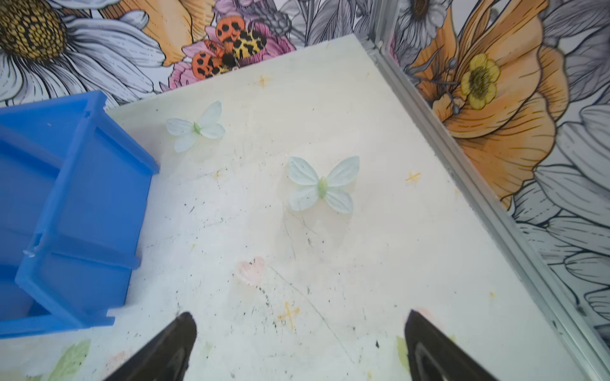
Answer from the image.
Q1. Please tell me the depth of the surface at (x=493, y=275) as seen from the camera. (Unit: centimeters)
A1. 23.6

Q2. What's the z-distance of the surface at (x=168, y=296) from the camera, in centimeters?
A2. 25.9

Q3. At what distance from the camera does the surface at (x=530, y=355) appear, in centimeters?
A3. 20.5

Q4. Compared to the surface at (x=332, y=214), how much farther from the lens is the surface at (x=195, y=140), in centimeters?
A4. 7.6

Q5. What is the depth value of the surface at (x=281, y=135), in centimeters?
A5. 34.3

